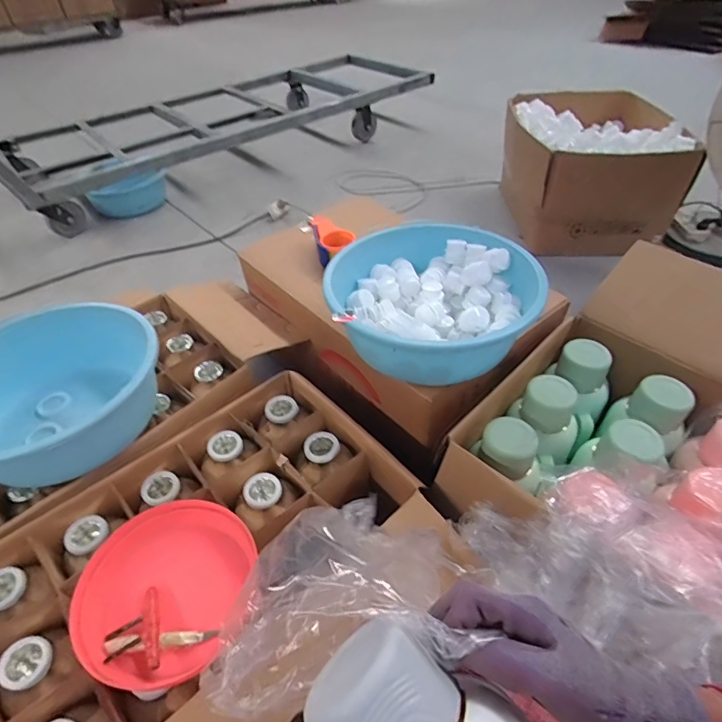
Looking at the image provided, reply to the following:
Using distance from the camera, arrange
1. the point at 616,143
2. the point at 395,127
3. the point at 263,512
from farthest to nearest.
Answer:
the point at 395,127
the point at 616,143
the point at 263,512

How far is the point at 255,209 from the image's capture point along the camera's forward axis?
210.0cm

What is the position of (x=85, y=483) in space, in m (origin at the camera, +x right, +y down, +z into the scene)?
(-0.452, 0.201, 0.766)

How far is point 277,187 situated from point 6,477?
165.4cm

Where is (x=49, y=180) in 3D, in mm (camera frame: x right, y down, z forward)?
(-1208, -698, 1854)

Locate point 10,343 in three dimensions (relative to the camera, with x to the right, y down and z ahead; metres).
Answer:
(-0.627, -0.030, 0.844)

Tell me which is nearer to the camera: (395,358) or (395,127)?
(395,358)

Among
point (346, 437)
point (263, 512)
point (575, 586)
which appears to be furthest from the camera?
point (346, 437)

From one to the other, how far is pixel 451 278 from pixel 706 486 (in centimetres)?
50.9

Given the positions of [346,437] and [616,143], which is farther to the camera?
[616,143]

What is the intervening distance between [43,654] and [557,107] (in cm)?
196.1

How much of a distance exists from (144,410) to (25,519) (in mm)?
235

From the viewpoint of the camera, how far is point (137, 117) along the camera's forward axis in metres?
2.136

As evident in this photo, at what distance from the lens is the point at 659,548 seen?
21.09 inches

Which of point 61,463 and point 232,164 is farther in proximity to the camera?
point 232,164

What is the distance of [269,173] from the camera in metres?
2.032

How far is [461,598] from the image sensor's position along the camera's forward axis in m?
0.312

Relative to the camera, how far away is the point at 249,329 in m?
1.022

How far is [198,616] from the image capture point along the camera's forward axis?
0.620 meters

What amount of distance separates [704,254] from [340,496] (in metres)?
1.305

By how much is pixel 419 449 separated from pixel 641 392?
38.7cm

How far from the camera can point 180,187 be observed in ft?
6.779

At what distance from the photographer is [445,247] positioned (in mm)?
903
